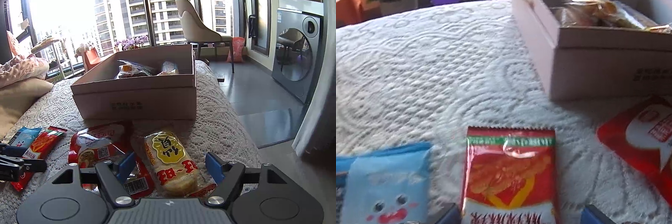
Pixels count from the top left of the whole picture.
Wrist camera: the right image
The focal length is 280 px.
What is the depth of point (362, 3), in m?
1.449
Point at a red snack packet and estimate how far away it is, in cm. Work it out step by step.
Location: (512, 195)
Edges: (462, 207), (558, 206)
Size in pixels = sqrt((558 - 462)^2 + (207 - 206)^2) = 96 px
True size: about 5.3 cm
Distance = focal length * true size / size in pixels = 280 * 5.3 / 96 = 15.5 cm
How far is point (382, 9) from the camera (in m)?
1.485
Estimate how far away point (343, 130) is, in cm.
20.3
